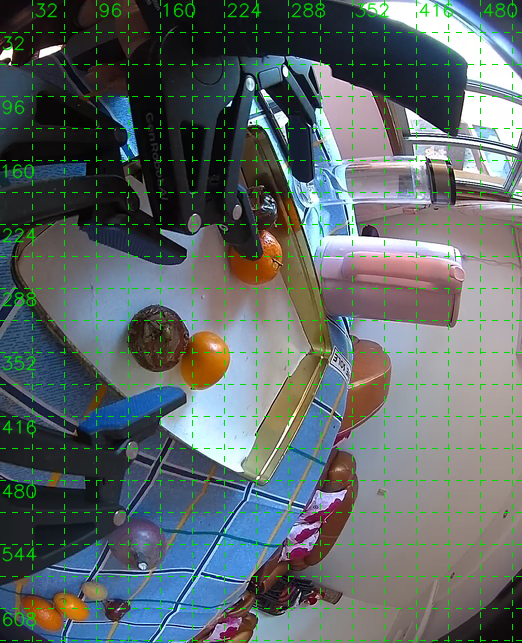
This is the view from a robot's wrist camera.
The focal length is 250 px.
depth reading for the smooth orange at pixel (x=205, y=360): 0.158 m
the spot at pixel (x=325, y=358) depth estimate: 0.308 m
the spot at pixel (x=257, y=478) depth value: 0.220 m
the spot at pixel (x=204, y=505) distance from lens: 0.217 m
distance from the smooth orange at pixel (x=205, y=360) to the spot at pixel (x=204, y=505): 0.188 m
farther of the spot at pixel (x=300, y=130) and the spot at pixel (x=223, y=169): the spot at pixel (x=300, y=130)
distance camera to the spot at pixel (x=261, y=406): 0.272 m
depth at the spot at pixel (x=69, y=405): 0.114 m
